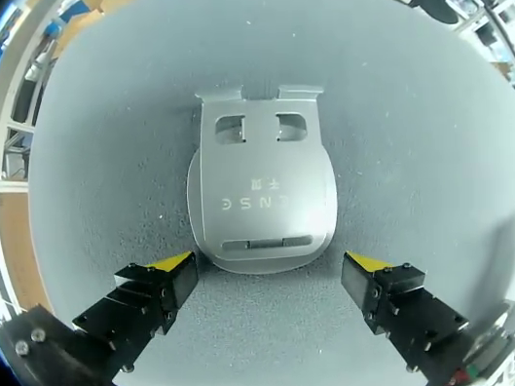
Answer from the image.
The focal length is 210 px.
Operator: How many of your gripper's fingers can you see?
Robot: Two gripper fingers are visible.
Operator: Would a 10 cm slot accommodate the silver metal phone stand located at (x=263, y=193) widthwise? (yes/no)
Robot: yes
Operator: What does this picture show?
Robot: It shows a silver-grey metal object that looks like a folded stand, resting on a grey surface between two open black and yellow gripper fingers.
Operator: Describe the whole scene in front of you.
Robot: A flat silver-grey metal object with a rounded outline, two small openings near the top and a slot near the bottom lies on a grey surface. My black gripper fingers with yellow parts reach in from the lower left and lower right. Some blurry clutter is visible around the edges of the surface.
